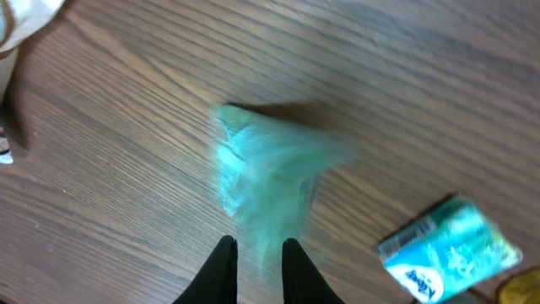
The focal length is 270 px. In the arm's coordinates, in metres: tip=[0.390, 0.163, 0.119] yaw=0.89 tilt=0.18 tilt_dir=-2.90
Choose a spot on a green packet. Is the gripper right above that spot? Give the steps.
Green packet: at (450, 250)
Going straight down, the gripper lands at: (292, 147)
Offset right in the image: about 0.114 m
Offset up in the image: about -0.060 m
Image right, in the arm's axes = (cos(yaw), sin(yaw)) = (cos(0.89), sin(0.89)) = (0.629, 0.777)
Image up, in the arm's axes = (-sin(yaw), cos(yaw)) = (-0.777, 0.629)
Move = offset right * image right + offset up * image up = 0.114 * (0.629, 0.777) + (-0.060) * (-0.777, 0.629) = (0.118, 0.051) m
Goal = tip + move = (0.390, 0.163) + (0.118, 0.051) = (0.508, 0.214) m
Length of the move = sqrt(0.118^2 + 0.051^2) = 0.129 m
Lined up (within 0.02 m)? 0.129 >= 0.02, so no
